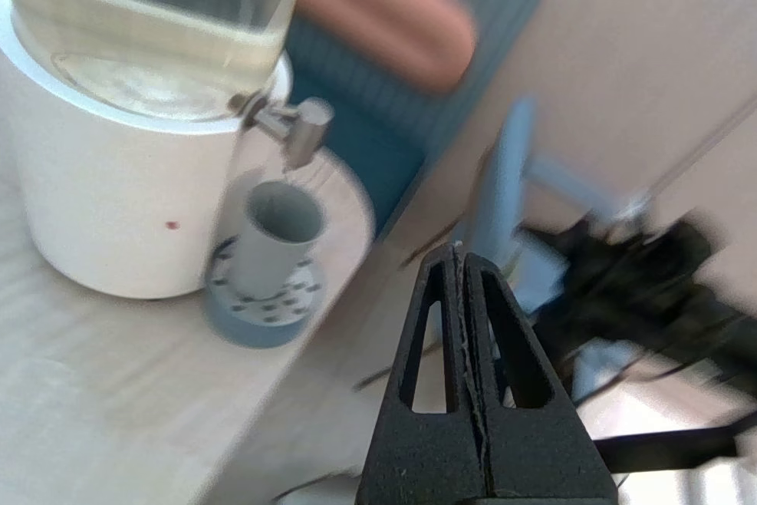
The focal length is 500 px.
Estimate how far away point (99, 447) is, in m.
0.439
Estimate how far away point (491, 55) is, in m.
1.214
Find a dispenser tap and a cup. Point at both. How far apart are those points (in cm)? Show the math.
Dispenser tap: at (294, 123), depth ≈ 40.7 cm
Cup: at (267, 265), depth ≈ 47.3 cm
Difference in the image plane ≈ 12.0 cm
Depth difference = 47.3 - 40.7 = 6.6 cm
Straight-line distance = sqrt(difference in the image plane^2 + depth difference^2) = sqrt(12.0^2 + 6.6^2) = 13.7 cm
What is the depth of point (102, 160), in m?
0.372
